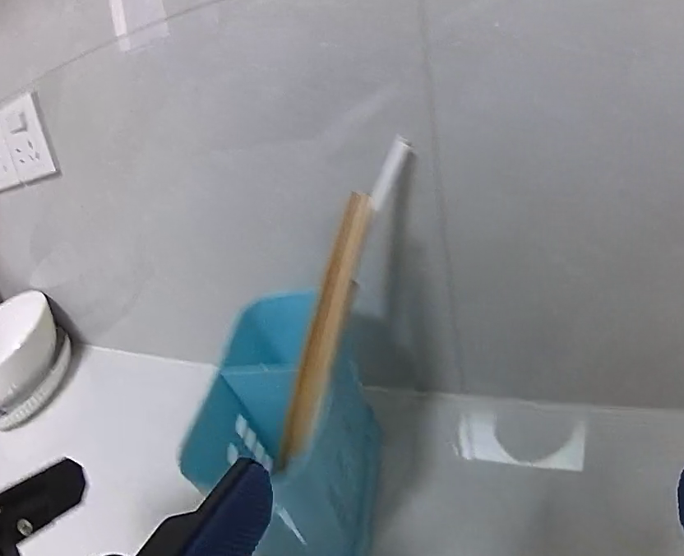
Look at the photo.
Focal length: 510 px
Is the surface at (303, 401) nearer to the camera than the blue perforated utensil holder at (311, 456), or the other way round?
blue perforated utensil holder at (311, 456)
